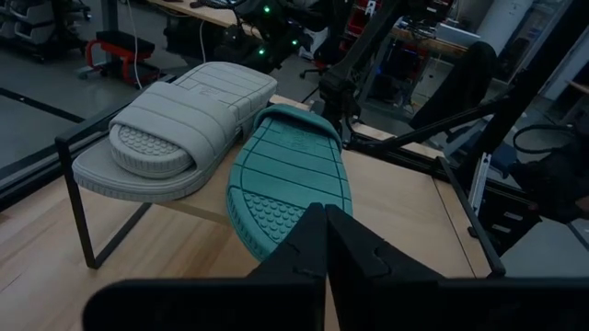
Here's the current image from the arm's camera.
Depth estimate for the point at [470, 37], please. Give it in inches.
97.6
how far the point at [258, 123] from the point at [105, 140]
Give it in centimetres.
15.1
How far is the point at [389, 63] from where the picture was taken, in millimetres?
3348
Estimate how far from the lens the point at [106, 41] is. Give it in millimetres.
2651
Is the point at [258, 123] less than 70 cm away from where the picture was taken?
yes
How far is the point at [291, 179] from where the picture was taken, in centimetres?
25.2
